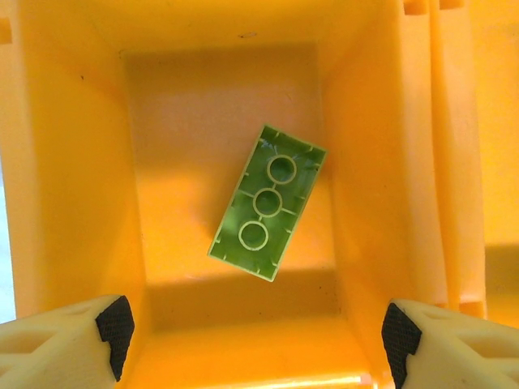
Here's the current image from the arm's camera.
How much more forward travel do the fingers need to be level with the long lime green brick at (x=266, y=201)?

Roughly 5.8 centimetres ahead of the tips.

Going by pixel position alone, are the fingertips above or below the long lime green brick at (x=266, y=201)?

The fingertips appear below the long lime green brick at (x=266, y=201) in the image.

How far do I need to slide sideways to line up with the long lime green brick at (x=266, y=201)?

0.4 centimetres to the right, more or less.

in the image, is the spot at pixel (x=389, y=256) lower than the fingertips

No.

